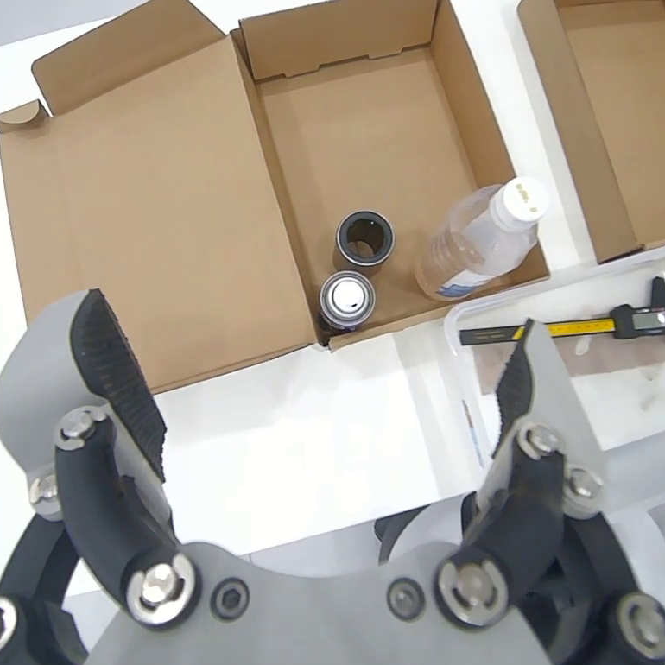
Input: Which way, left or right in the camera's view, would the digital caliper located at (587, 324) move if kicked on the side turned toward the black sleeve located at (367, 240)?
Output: right
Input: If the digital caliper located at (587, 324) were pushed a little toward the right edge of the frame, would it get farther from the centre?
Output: yes
